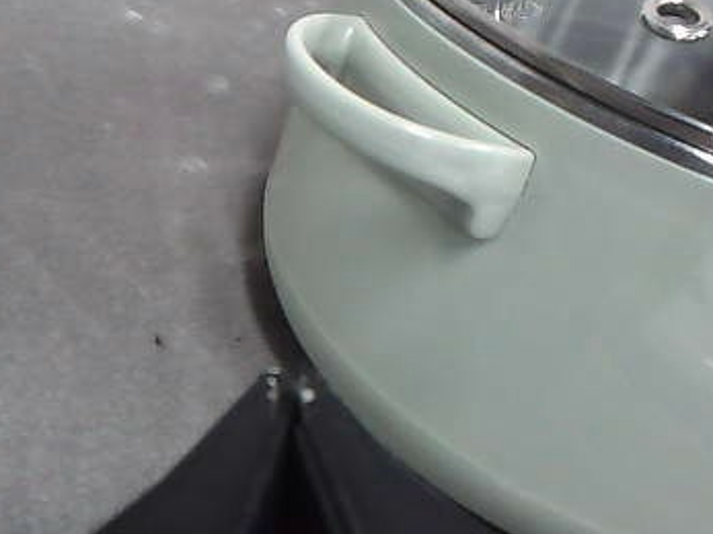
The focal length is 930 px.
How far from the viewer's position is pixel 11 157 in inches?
14.55

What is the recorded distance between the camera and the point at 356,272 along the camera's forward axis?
278 mm

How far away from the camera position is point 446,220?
0.25m

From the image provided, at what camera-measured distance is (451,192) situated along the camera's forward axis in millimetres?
230

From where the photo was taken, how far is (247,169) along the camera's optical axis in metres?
0.41

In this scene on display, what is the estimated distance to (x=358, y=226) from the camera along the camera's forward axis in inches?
10.76

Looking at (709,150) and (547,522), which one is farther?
(547,522)

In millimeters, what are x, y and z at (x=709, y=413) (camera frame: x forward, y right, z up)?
(240, 86, -36)

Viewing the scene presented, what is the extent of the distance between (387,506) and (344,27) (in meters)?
0.19

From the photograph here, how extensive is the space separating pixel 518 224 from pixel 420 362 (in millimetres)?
54

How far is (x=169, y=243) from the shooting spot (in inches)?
13.99

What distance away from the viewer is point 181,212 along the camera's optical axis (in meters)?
0.37

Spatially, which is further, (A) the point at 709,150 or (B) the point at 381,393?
(B) the point at 381,393

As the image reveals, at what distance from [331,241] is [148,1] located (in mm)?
304

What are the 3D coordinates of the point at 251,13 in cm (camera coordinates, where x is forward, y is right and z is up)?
(55.0, -6.3, 15.3)

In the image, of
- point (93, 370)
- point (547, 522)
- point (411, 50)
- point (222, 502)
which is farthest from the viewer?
point (93, 370)

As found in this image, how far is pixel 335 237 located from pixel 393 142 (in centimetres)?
6.5

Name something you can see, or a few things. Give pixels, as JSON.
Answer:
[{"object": "lid", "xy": [603, 21]}]
